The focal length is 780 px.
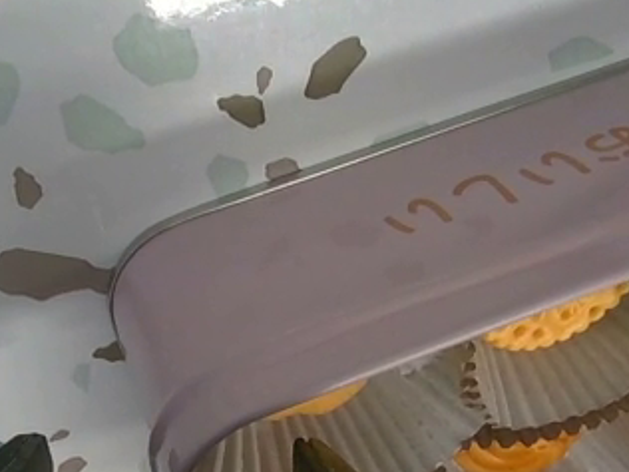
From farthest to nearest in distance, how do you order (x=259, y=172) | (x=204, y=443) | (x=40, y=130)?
(x=259, y=172), (x=40, y=130), (x=204, y=443)

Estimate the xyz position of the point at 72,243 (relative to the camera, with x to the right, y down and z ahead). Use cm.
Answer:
(-4.9, 0.1, 15.3)

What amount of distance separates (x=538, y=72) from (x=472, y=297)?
0.218 ft

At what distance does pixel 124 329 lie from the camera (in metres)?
0.16

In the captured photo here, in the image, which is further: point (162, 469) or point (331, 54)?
point (331, 54)

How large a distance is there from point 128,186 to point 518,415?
0.10 m

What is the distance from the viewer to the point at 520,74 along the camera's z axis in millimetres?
172

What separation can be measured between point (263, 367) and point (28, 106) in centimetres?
6.3

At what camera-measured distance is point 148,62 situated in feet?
0.46

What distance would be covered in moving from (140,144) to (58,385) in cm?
6.2

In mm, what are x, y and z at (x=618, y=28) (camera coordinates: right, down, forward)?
(62, -42, 175)

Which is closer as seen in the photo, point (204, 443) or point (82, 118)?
point (204, 443)

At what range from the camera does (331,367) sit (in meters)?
0.12

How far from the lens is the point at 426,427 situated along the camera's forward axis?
0.18 meters

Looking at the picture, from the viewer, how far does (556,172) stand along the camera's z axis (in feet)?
0.50

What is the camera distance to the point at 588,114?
0.17 m

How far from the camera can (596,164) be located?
0.15 m

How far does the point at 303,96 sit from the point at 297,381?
0.06m

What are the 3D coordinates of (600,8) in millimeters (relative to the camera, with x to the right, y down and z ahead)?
(57, -45, 170)

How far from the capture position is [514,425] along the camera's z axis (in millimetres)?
183

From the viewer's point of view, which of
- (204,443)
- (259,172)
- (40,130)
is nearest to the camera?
(204,443)

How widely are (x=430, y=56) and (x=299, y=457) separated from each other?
0.270 ft

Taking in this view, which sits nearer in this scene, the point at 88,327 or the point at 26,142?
the point at 26,142
